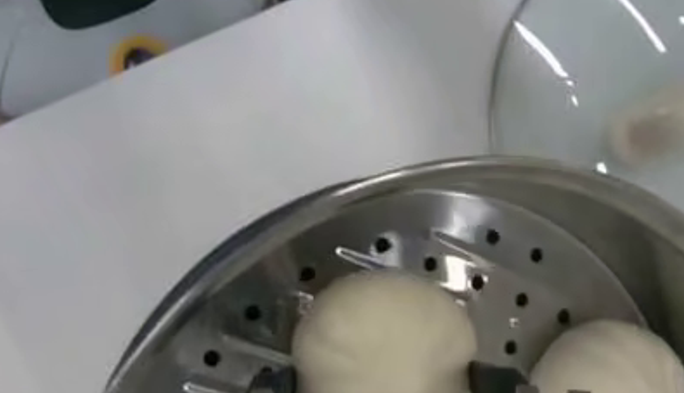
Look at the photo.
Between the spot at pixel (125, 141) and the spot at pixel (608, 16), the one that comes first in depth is the spot at pixel (125, 141).
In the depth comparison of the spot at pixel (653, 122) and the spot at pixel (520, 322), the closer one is the spot at pixel (520, 322).
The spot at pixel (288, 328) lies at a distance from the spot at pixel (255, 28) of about 22.9 cm.
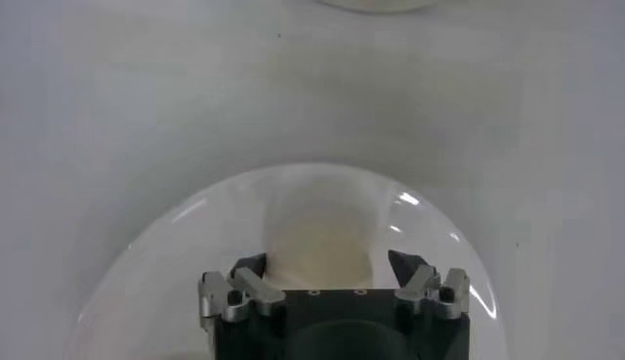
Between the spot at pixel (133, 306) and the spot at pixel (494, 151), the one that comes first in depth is the spot at pixel (133, 306).
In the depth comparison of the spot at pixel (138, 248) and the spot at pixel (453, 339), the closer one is the spot at pixel (453, 339).
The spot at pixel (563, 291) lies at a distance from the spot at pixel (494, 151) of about 14.8 cm.
